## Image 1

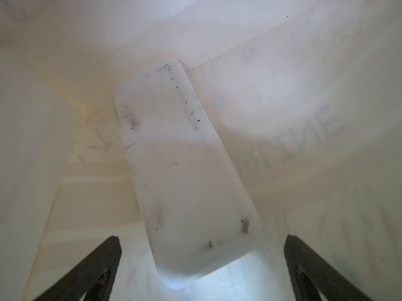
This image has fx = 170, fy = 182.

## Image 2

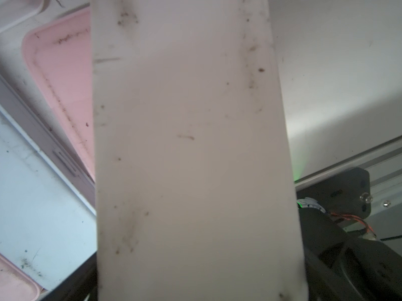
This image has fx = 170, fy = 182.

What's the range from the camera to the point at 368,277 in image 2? 106 millimetres
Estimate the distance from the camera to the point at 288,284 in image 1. 123 millimetres
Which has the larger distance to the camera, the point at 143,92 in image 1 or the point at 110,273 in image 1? The point at 143,92 in image 1
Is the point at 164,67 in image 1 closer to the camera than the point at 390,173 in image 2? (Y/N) Y
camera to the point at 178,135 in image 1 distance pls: 143 millimetres
